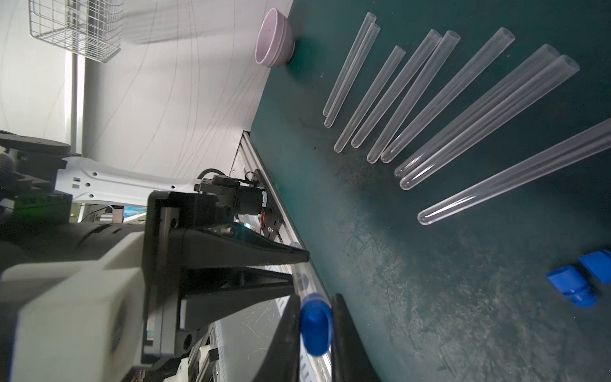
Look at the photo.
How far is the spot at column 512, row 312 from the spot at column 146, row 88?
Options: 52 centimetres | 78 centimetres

78 centimetres

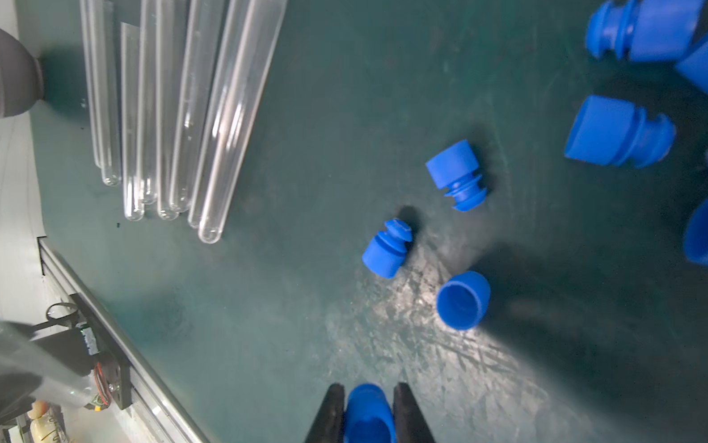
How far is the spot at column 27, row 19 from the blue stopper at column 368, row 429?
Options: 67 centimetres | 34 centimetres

67 centimetres

